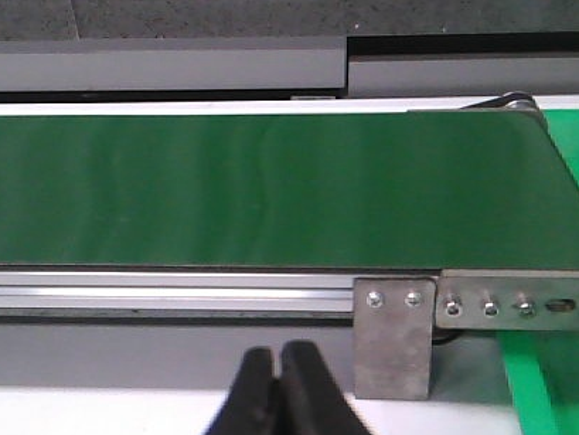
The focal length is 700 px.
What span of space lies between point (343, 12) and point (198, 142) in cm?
21.9

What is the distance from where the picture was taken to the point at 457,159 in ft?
1.178

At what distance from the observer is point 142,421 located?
31.2cm

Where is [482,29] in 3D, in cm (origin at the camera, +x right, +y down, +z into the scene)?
(14.9, -14.6, 54.6)

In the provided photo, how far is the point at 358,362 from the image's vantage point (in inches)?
12.11

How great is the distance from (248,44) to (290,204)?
0.926 feet

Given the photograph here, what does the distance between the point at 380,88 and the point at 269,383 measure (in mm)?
523

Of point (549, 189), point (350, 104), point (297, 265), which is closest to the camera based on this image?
point (297, 265)

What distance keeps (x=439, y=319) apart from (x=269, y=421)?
0.210 meters

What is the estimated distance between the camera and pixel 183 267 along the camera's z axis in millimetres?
291

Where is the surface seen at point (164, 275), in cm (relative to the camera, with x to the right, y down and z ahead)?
(-5.2, 2.4, 29.0)

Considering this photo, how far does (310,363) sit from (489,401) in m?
0.236

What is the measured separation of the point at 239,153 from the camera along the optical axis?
0.372 metres

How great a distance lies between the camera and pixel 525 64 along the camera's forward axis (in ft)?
1.907

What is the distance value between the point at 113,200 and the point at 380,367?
0.148 meters

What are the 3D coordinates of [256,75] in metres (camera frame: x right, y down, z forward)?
(-0.028, -0.120, 0.590)

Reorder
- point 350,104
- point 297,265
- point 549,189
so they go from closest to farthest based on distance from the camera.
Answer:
point 297,265 → point 549,189 → point 350,104

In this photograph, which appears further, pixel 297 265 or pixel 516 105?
pixel 516 105

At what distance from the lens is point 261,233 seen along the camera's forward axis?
1.017 ft

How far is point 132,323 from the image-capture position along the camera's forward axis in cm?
36.5

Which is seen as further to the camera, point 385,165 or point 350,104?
point 350,104

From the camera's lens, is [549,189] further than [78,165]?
No

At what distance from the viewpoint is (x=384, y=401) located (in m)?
0.319
